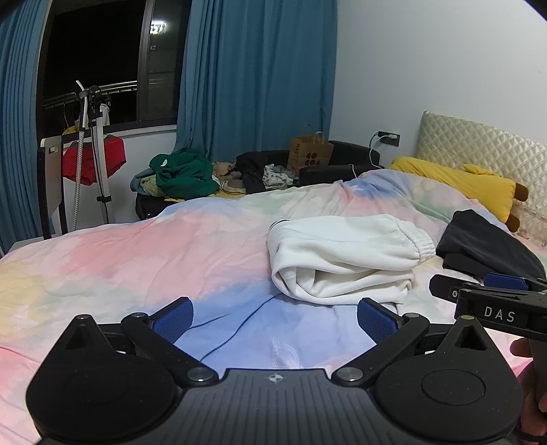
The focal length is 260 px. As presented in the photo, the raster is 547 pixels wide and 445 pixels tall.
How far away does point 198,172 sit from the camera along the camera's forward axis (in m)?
1.475

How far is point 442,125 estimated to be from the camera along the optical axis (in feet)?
4.154

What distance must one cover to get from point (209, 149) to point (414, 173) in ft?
4.564

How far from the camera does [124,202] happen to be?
1.639 meters

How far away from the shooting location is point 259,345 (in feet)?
1.145

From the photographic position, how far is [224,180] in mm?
1601

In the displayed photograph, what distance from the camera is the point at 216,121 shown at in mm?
1674

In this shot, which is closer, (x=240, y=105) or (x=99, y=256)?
(x=99, y=256)

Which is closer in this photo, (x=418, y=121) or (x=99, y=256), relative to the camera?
(x=99, y=256)

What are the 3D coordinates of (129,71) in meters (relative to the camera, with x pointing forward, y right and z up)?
(1.431, -1.146, 1.295)

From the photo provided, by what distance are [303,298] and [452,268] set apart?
0.463 metres

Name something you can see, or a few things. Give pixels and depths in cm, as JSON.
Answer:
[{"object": "quilted headboard", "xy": [479, 144], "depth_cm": 108.9}, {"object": "steamer stand", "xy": [99, 156], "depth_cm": 100.2}, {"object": "pastel bedspread", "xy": [154, 253], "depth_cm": 55.6}, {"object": "folded white sweatshirt", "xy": [345, 257], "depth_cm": 41.9}, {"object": "folded black garment", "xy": [485, 246], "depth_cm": 56.9}]

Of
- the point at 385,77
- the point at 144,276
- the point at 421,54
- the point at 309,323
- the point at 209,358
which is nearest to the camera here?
the point at 209,358

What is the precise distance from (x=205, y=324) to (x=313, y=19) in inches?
94.58

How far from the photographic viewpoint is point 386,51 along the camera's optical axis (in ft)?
4.677

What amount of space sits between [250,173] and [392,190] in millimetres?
822

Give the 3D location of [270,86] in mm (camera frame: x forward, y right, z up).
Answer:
(1749, -48, 1175)

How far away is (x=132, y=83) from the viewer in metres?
1.602
